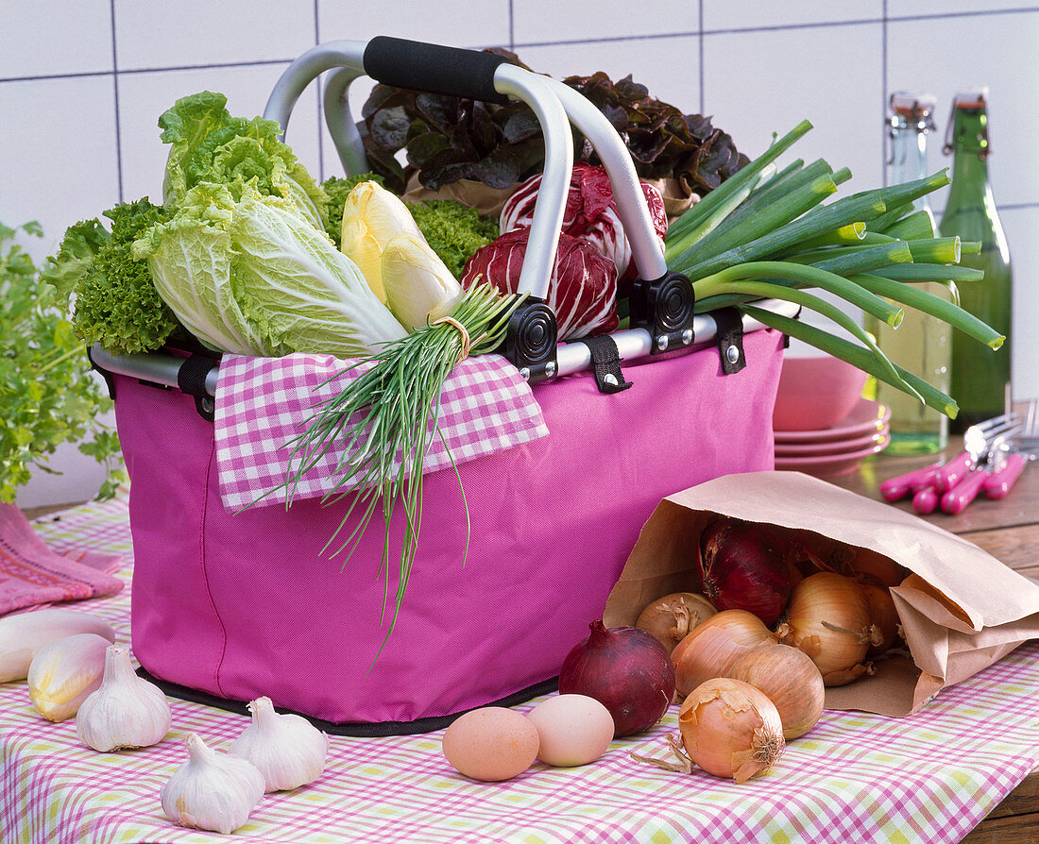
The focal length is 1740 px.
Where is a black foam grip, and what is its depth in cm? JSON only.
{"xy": [434, 68], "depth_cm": 114.5}
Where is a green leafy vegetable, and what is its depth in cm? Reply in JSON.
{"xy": [397, 427], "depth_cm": 100.3}
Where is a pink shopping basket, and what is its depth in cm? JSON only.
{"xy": [453, 608], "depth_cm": 106.8}
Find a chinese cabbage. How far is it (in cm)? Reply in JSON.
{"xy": [261, 278], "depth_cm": 105.6}
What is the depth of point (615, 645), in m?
1.054
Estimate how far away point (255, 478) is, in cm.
101.6
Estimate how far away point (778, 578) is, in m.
1.129
